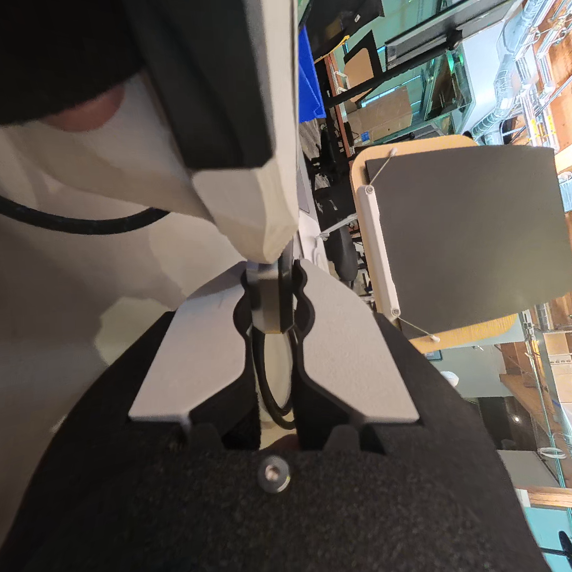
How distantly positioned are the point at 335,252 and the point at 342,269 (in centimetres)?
10.7

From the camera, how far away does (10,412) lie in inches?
4.01

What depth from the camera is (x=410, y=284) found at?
0.427 meters

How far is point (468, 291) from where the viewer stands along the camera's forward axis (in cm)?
44.8

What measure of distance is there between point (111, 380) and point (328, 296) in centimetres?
7.3

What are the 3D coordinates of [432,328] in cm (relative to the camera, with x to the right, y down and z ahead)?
(22.9, 6.6, 43.0)

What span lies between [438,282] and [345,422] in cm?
43.7

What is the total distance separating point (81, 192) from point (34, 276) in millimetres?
55

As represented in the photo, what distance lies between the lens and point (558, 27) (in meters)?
3.255

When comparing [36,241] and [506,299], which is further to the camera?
[506,299]

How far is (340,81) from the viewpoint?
2.488 meters

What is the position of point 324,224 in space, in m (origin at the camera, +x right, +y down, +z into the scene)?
(0.232, -0.375, 1.662)

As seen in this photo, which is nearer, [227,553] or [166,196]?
[227,553]

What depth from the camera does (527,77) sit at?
3.724 meters

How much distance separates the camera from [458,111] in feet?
16.849

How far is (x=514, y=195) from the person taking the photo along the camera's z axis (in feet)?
1.637

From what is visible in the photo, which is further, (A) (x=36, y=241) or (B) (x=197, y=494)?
(A) (x=36, y=241)

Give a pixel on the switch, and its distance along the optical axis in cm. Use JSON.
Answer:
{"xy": [269, 301], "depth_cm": 10.9}
